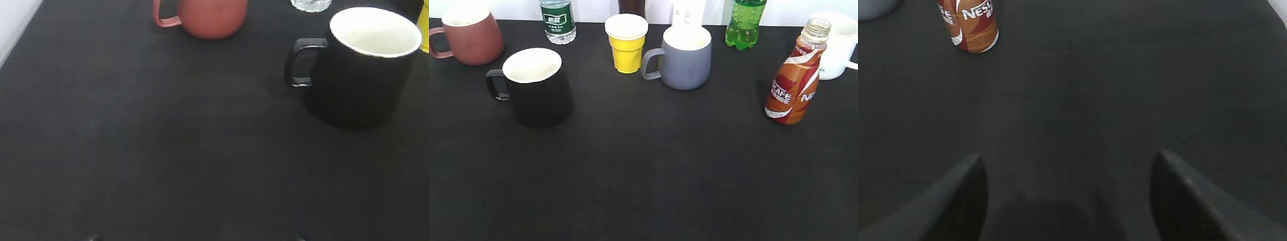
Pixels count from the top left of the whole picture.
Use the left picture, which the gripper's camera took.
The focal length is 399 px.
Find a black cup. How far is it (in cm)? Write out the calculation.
Location: (363, 67)
Endpoints: (325, 120), (371, 7)
Size in the image = √((371 − 325)² + (120 − 7)²) = 122 px
Physical size ≈ 11.8 cm
Distance = focal length × physical size / size in the image = 399 × 11.8 / 122 = 38.6 cm
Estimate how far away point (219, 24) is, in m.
0.485
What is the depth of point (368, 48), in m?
0.391
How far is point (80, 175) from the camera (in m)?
0.357
